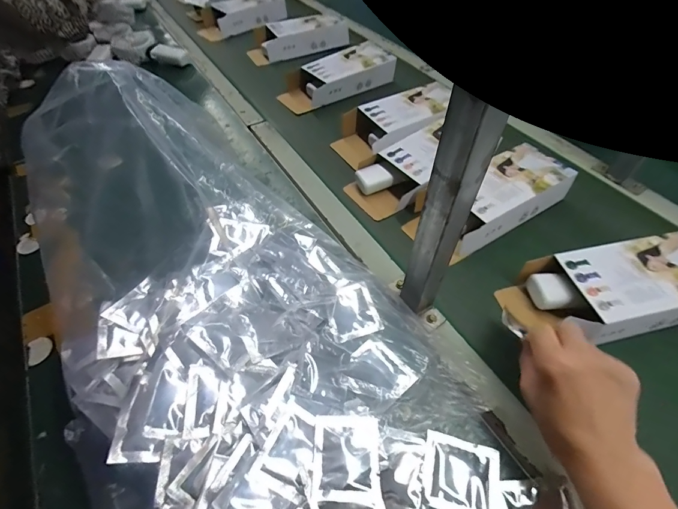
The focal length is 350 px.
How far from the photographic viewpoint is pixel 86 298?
441 millimetres

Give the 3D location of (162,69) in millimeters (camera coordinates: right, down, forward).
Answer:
(-439, -460, 863)

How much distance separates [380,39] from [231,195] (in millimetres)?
692

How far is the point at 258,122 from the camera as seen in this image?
697 mm

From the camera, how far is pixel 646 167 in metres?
0.662

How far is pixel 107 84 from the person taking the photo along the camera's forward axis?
341 mm

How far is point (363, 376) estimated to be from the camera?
38.4 cm

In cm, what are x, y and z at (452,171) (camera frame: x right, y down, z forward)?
(8.8, -6.4, 26.8)

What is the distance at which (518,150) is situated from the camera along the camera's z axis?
556 millimetres

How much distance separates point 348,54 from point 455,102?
640 mm

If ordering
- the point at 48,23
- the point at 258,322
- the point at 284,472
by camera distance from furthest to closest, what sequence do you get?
the point at 48,23
the point at 258,322
the point at 284,472

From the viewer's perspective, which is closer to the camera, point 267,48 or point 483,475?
point 483,475

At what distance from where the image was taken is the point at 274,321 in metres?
0.384

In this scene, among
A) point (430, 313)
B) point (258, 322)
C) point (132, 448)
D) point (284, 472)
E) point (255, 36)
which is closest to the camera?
point (132, 448)

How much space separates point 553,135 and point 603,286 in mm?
381

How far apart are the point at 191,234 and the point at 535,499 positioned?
1.649 ft

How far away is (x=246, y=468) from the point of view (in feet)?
1.021

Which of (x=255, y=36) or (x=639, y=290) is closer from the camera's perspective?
(x=639, y=290)

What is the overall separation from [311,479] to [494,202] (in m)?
0.407

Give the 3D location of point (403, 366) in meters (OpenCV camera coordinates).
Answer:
(0.072, 0.125, 0.387)

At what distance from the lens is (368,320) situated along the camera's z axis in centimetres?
42.9

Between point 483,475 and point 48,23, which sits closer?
point 483,475

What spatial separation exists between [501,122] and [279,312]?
0.935 ft
